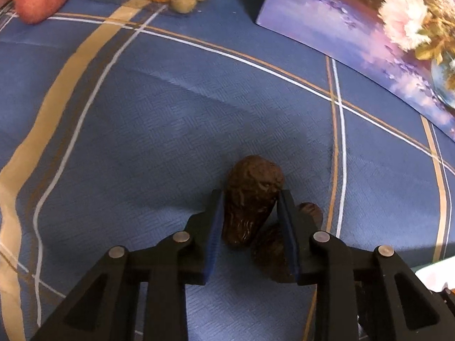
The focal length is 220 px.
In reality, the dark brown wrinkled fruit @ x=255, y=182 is three centimetres wide.
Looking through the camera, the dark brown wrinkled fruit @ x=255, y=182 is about eleven centimetres away.
